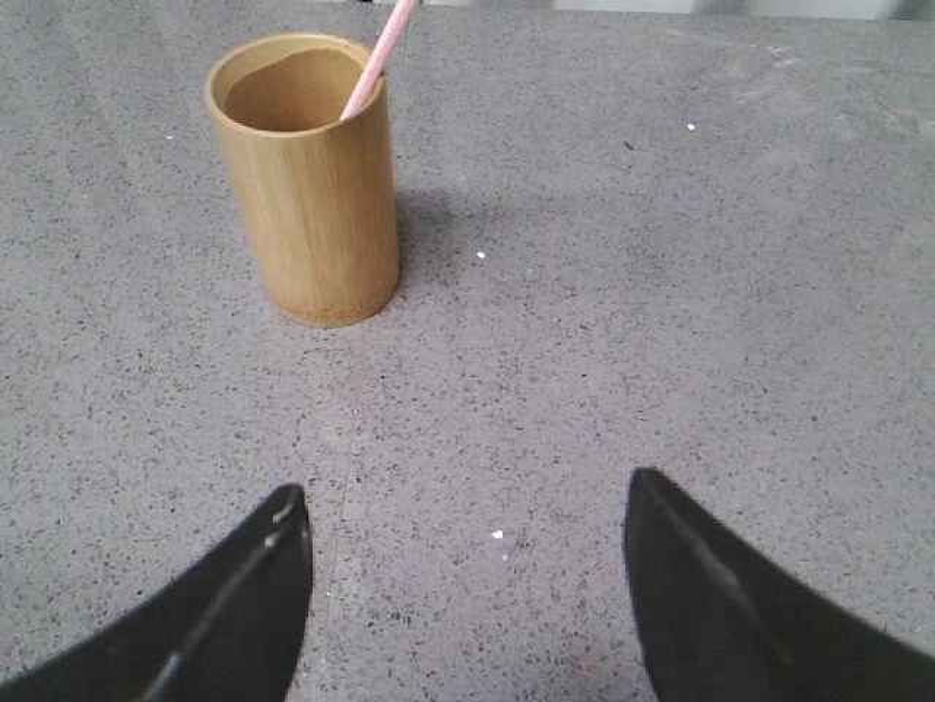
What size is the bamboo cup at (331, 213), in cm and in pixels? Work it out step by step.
Actual span ~ 14.7 cm
Opposite edges: (279, 35), (362, 317)
Span in pixels = sqrt((362 - 279)**2 + (317 - 35)**2) = 294 px
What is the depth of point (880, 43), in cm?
61.5
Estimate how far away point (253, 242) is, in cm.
36.9
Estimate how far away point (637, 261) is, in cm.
44.3
